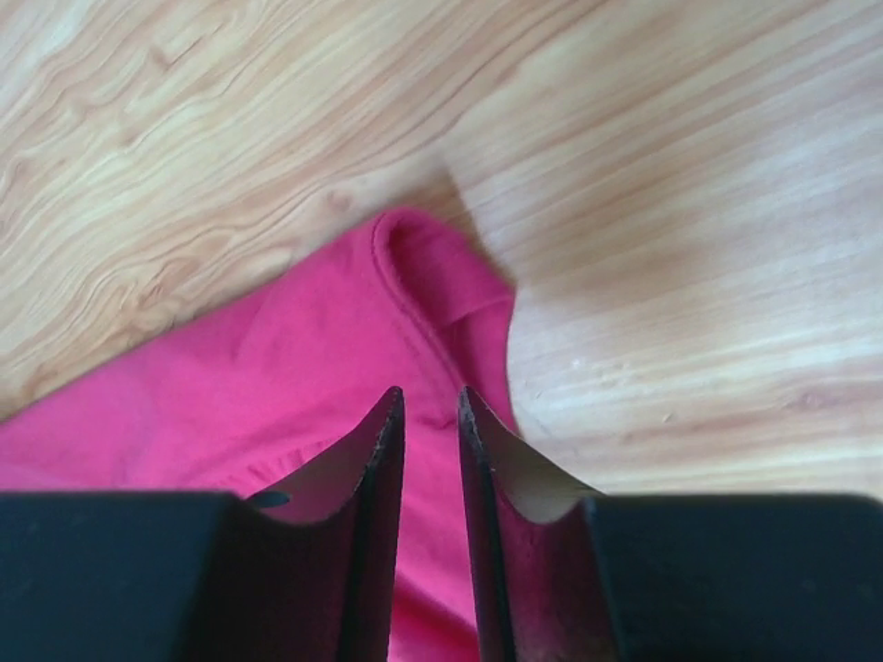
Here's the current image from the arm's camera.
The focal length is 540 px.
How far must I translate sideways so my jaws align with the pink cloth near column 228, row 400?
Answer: 0.085 meters to the left
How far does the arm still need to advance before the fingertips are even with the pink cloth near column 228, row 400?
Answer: 0.040 meters
